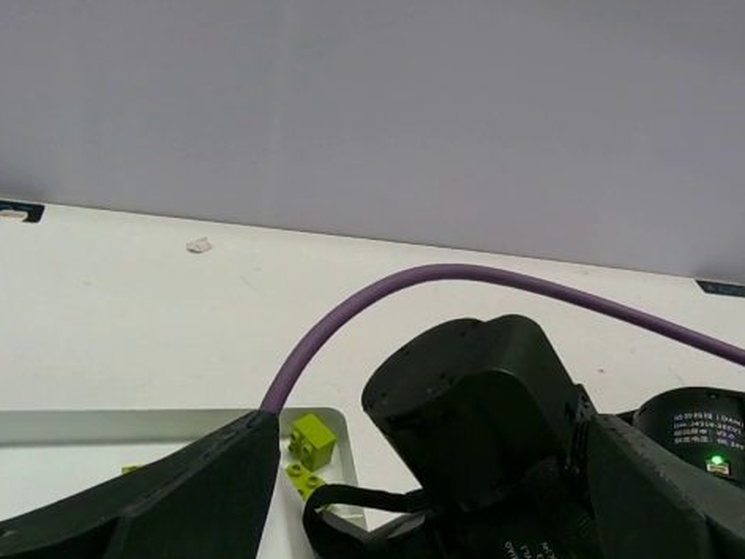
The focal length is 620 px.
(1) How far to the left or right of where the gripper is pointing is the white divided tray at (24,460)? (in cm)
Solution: 30.3 centimeters to the left
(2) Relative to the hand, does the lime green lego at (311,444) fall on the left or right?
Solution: left
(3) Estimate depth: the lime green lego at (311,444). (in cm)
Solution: about 48.8 centimeters
